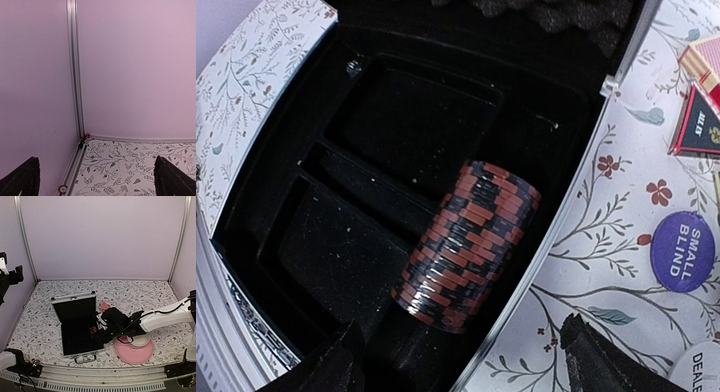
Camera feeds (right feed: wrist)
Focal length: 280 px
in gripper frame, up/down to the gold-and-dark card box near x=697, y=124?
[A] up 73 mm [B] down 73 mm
A

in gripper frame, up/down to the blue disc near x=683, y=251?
up 8 mm

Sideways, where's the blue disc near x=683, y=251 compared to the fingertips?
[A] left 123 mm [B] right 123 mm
B

